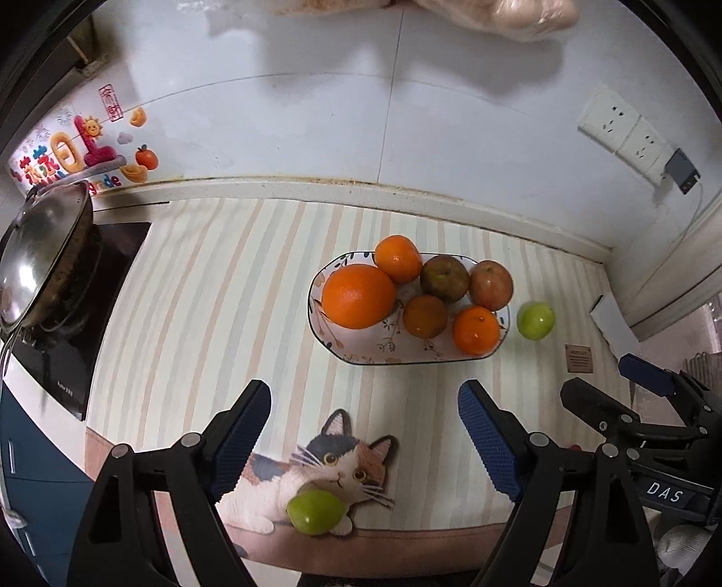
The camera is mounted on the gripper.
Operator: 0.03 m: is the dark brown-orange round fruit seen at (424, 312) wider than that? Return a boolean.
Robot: True
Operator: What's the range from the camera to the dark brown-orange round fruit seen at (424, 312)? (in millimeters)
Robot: 314 mm
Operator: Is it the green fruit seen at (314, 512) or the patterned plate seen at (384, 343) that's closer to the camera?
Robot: The green fruit
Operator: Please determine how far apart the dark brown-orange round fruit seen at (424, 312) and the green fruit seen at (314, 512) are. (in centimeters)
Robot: 25.4 cm
